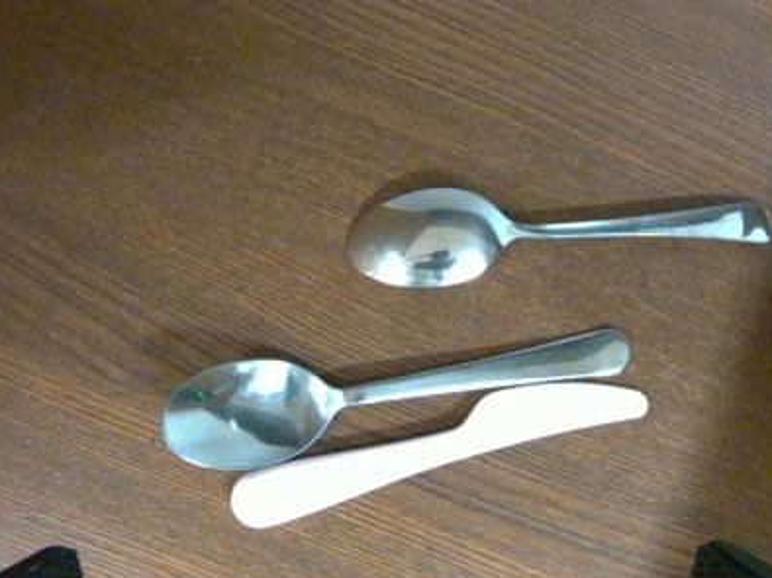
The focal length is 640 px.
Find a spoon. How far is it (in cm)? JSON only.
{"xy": [435, 234], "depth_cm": 26.5}
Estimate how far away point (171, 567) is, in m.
0.25
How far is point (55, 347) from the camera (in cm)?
25.5
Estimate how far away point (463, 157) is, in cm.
28.0
